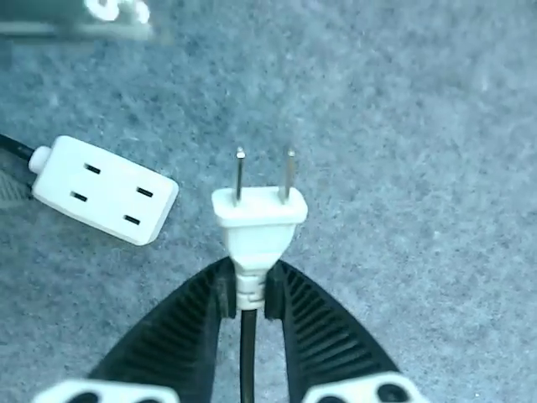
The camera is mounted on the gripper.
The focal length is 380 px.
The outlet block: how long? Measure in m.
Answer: 0.051 m.
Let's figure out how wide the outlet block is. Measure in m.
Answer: 0.029 m.
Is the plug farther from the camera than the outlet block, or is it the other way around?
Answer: The outlet block.
